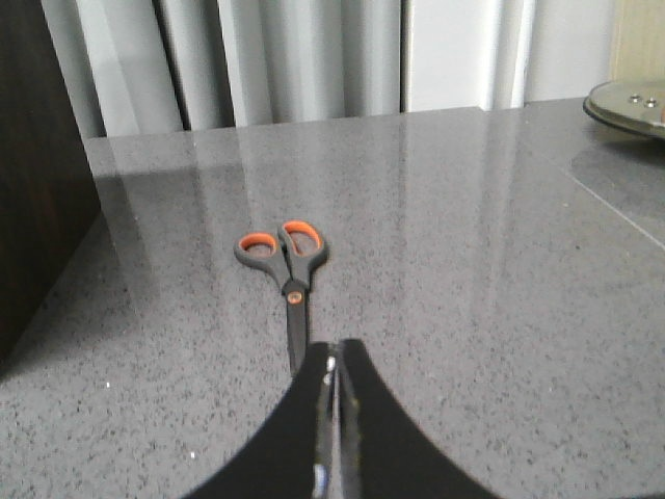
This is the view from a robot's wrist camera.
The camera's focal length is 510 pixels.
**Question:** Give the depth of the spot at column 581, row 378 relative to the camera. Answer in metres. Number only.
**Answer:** 0.308

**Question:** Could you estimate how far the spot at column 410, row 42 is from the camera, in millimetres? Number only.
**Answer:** 735

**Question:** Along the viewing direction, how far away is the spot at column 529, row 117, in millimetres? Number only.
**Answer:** 732

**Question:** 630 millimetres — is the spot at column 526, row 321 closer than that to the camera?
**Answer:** Yes

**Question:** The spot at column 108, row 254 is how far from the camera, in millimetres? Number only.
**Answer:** 461

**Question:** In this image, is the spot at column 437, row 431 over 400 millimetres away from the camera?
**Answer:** No

